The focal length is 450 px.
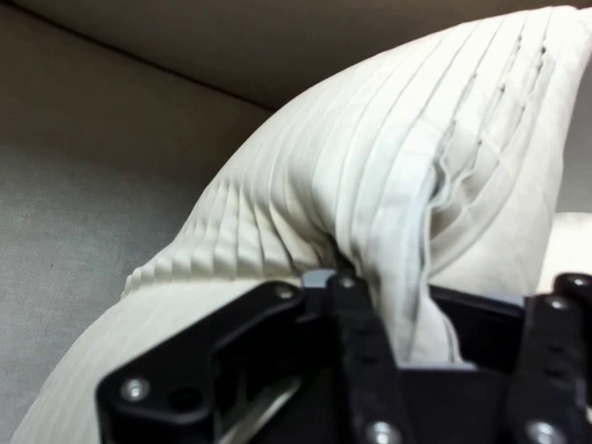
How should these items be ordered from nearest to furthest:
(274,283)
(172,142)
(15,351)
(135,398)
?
(135,398), (274,283), (15,351), (172,142)

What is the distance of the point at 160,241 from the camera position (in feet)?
1.295

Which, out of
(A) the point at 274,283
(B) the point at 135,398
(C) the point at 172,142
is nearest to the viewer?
(B) the point at 135,398

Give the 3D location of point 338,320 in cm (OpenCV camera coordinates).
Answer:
(0.9, 2.2, 10.2)

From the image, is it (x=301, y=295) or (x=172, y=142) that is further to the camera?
(x=172, y=142)

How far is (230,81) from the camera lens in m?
0.447

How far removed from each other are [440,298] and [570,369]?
38mm

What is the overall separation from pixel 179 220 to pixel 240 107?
0.476 ft

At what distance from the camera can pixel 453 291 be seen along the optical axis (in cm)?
12.8

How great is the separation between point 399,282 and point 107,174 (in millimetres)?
330

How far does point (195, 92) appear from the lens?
0.450 m

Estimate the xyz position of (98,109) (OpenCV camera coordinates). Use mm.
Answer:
(-177, -101, 393)

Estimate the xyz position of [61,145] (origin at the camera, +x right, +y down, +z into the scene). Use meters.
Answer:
(-0.198, -0.064, 0.368)

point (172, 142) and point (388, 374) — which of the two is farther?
point (172, 142)

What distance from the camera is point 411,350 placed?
11.2cm

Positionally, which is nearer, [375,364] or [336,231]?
[375,364]

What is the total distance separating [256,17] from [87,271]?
0.250 m

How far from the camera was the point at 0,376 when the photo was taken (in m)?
0.308

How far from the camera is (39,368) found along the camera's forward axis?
1.054ft

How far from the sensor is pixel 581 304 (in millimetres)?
119

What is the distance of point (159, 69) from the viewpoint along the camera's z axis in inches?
17.11

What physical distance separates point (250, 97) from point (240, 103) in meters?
0.012
